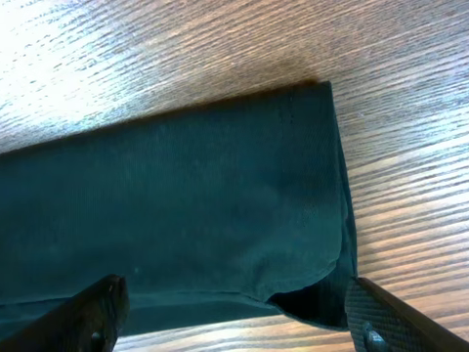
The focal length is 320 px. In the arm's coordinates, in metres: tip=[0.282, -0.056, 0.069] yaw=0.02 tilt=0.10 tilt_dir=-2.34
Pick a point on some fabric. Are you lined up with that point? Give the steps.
Fabric: pixel (188, 200)
Going straight down, the gripper lands at: (247, 176)
Gap right in the image: about -0.031 m
Gap up in the image: about -0.018 m
Image right, in the arm's axes = (cos(yaw), sin(yaw)) = (cos(0.02), sin(0.02)) = (1.000, 0.020)
Image up, in the arm's axes = (-sin(yaw), cos(yaw)) = (-0.020, 1.000)
Move = gap right * image right + gap up * image up = -0.031 * (1.000, 0.020) + (-0.018) * (-0.020, 1.000) = (-0.031, -0.019) m
Goal = tip + move = (0.282, -0.056) + (-0.031, -0.019) = (0.251, -0.075) m
Length of the move = sqrt((-0.031)^2 + (-0.019)^2) = 0.036 m
Lined up (within 0.02 m)? 0.036 >= 0.02, so no
